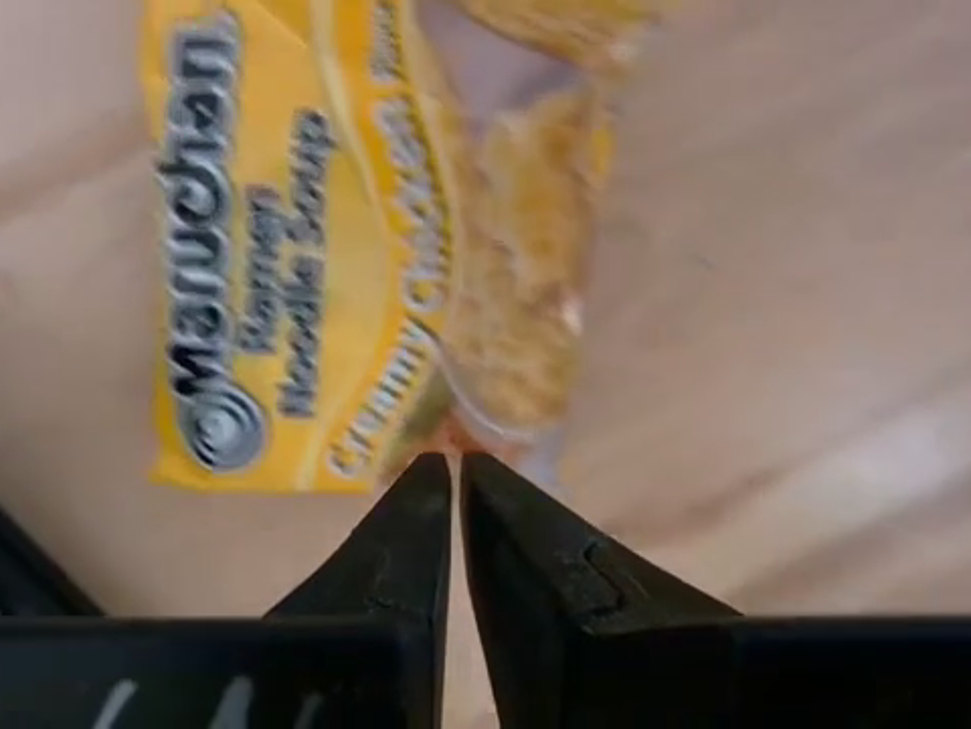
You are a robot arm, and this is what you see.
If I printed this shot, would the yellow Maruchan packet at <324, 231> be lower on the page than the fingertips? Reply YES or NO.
NO

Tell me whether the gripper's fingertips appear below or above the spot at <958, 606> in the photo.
above

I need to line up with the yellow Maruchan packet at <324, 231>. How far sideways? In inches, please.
left: 1.0 inches

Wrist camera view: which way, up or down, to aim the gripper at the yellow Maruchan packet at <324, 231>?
up

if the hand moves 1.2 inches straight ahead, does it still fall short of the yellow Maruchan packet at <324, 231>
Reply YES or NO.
YES

